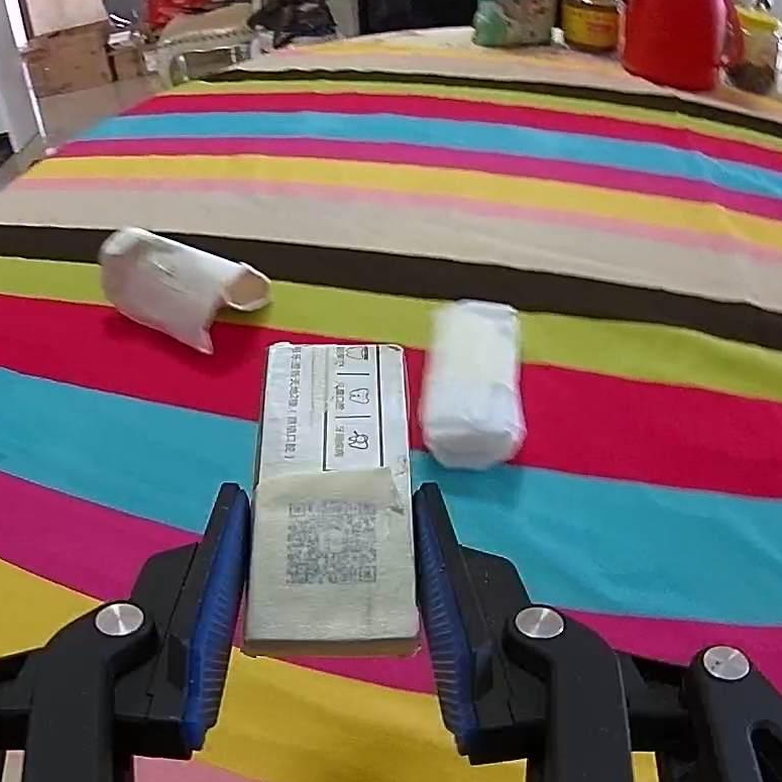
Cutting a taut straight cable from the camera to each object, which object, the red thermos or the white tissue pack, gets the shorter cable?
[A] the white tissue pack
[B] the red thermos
A
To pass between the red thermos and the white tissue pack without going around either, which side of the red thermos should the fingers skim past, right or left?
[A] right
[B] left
B
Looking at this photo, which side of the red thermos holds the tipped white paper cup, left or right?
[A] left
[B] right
A
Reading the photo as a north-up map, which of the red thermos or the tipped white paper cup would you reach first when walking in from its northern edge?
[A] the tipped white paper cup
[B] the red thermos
B
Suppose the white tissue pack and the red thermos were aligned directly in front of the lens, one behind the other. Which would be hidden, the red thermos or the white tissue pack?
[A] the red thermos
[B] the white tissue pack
A
